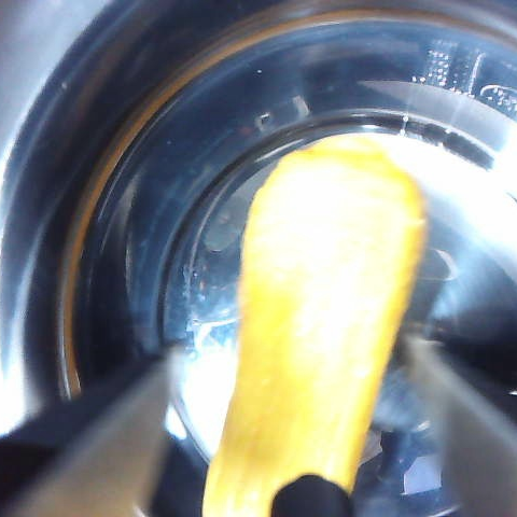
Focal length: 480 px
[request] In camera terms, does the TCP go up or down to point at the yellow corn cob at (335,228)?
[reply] up
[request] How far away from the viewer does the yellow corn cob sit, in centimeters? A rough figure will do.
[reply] 10 centimetres
